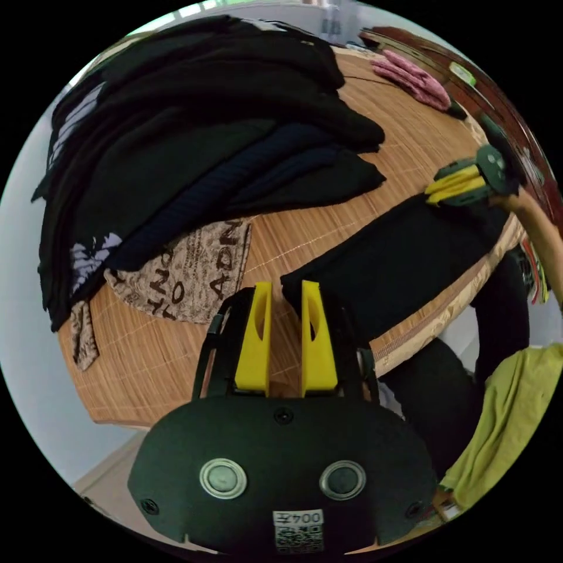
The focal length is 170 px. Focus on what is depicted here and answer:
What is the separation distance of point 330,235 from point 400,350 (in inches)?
7.91

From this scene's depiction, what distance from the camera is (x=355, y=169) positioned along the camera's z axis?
0.196 metres

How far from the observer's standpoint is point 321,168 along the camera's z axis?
194 mm

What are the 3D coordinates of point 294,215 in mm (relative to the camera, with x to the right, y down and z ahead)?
(16, -98, 218)

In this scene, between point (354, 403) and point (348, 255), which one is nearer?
point (354, 403)

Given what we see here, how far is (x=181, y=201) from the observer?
0.527 feet

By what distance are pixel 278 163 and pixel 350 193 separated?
10.8 centimetres

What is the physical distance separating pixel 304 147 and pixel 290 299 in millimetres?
203

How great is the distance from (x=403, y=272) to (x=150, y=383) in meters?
0.448

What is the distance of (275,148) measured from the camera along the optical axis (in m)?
0.159

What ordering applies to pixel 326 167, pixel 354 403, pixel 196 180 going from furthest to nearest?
pixel 326 167
pixel 196 180
pixel 354 403

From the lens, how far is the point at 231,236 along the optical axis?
8.13 inches

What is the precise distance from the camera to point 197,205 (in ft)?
0.557

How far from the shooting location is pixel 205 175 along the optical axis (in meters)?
0.153

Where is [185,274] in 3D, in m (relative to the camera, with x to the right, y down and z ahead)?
(-0.139, -0.017, 0.213)

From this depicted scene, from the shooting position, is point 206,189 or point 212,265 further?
point 212,265

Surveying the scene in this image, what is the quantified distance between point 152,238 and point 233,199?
4.84 inches

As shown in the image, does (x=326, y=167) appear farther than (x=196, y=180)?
Yes

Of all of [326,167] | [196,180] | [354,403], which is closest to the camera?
[354,403]

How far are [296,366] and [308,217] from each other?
20.1 centimetres

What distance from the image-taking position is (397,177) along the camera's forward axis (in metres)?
0.223

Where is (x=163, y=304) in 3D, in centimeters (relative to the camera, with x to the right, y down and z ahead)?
(-17.6, 2.6, 20.7)

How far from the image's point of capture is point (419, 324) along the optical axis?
0.650 ft
